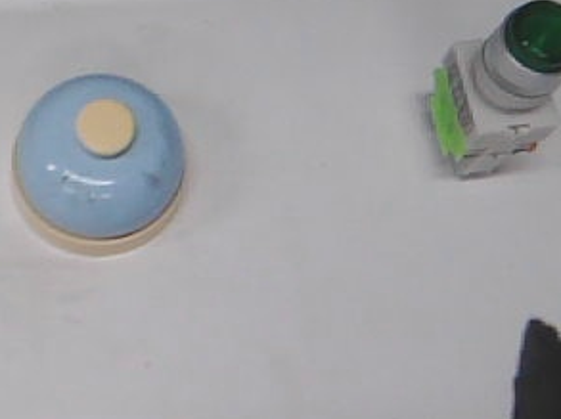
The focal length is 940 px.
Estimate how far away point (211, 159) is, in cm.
35.7
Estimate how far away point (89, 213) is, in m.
0.31
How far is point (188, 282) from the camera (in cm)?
33.7
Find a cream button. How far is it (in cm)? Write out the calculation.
Location: (104, 121)
Opposite edges: (106, 98), (106, 157)
Size in pixels = 157 − 98 = 59 px
True size ≈ 2.1 cm
Distance from the camera = focal length × true size ÷ size in pixels = 940 × 2.1 ÷ 59 = 33.5 cm
